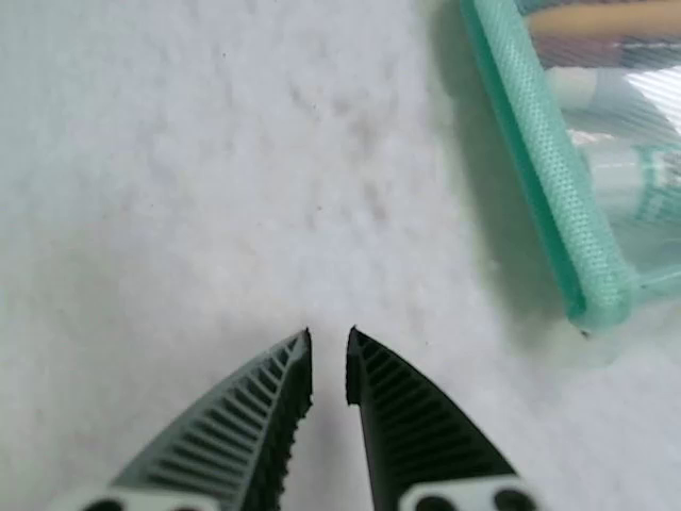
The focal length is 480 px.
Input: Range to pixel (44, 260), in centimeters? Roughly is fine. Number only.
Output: 20
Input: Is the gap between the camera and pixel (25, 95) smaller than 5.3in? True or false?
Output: false
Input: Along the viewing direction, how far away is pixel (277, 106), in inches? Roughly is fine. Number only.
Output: 8
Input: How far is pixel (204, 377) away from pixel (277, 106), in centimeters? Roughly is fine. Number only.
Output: 11
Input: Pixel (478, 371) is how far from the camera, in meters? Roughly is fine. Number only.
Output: 0.17
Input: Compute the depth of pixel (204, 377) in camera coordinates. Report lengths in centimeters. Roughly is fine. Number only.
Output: 18
